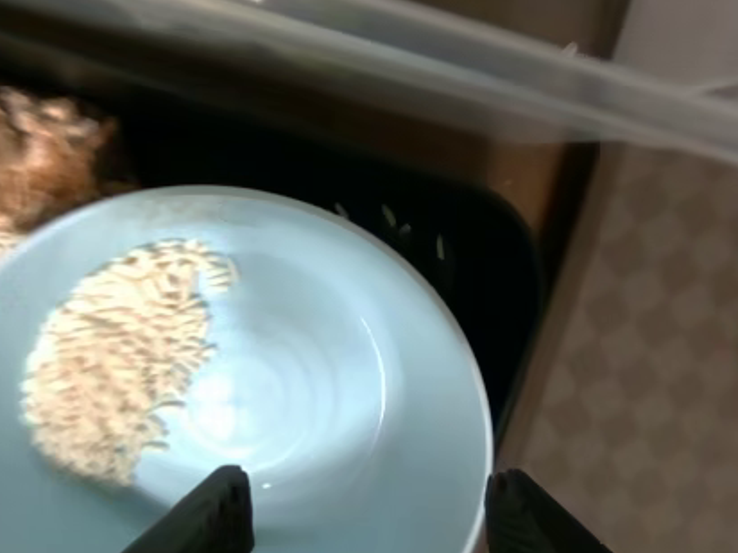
- How far away does pixel (x=110, y=176) sit from the point where this was shot?
(A) 6cm
(B) 3cm
(C) 29cm
(D) 14cm
- (D)
- whats closer to the camera pixel (x=635, y=195) or pixel (x=74, y=156)
(A) pixel (x=635, y=195)
(B) pixel (x=74, y=156)
- (B)
- What is the Euclidean distance between pixel (x=181, y=467) and pixel (x=635, y=195)?
(A) 15cm
(B) 10cm
- (A)
- Say the depth of pixel (x=489, y=56).
(A) 16cm
(B) 10cm
- (A)
- What depth does the camera see pixel (x=645, y=297) at?
(A) 11cm
(B) 17cm
- (B)
